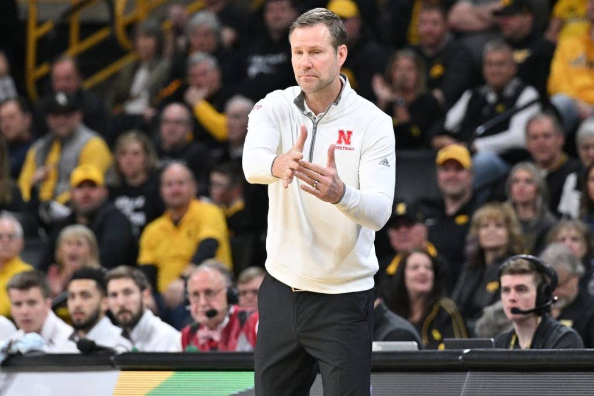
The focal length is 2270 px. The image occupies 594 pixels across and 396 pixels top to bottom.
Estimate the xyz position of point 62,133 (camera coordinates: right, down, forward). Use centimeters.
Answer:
(-226, -62, 2186)

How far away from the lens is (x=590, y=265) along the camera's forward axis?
604 inches

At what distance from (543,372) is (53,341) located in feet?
18.3

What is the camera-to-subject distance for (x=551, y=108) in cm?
1884

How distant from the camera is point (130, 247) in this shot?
764 inches

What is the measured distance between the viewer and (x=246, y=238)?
61.9ft

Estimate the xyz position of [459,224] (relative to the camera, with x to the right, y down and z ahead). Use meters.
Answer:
(1.26, 0.21, 17.66)

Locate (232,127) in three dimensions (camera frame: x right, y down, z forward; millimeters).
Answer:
(-592, -646, 20781)

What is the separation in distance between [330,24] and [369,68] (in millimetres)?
13738

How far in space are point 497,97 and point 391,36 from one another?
386cm

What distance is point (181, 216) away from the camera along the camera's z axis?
19094 mm

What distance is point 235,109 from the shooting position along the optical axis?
20703mm

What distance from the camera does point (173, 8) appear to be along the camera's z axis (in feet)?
85.1

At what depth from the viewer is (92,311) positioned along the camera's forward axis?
14758 millimetres

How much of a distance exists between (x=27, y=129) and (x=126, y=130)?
3.53 ft

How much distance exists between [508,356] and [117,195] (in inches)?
441

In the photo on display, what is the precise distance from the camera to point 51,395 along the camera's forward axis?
1120 centimetres

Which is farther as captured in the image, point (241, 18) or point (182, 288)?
point (241, 18)

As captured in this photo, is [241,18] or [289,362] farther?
[241,18]

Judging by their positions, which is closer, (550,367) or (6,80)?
(550,367)

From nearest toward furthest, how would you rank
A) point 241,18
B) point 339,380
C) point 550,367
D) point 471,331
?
point 339,380 → point 550,367 → point 471,331 → point 241,18

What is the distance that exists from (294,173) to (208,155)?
14063 millimetres

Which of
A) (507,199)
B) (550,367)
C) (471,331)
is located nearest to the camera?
(550,367)
